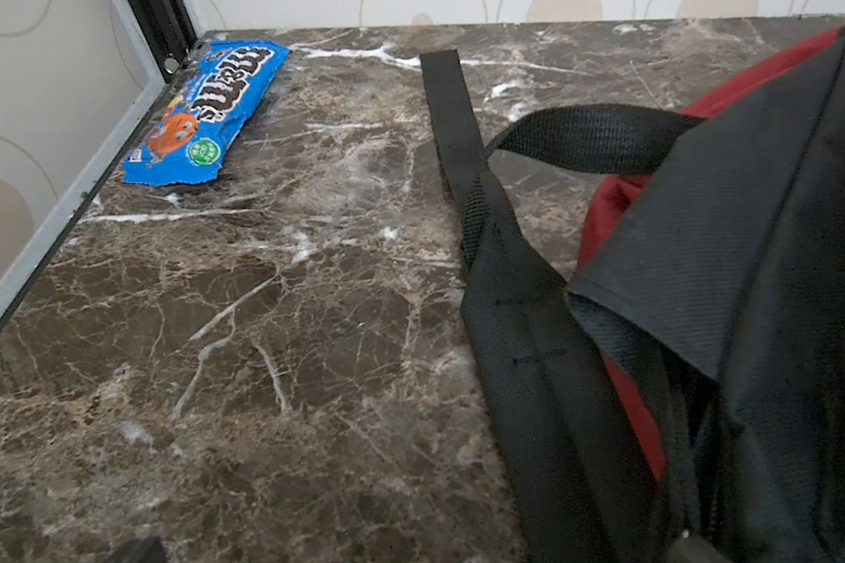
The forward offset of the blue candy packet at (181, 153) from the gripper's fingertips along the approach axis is 21.6cm.
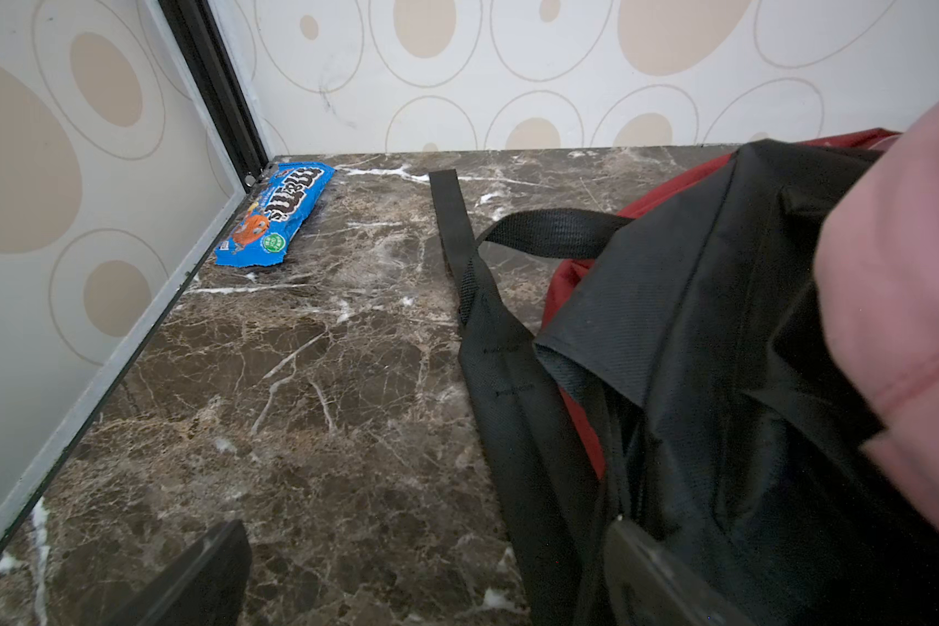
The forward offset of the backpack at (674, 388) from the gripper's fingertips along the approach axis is 4.6cm.
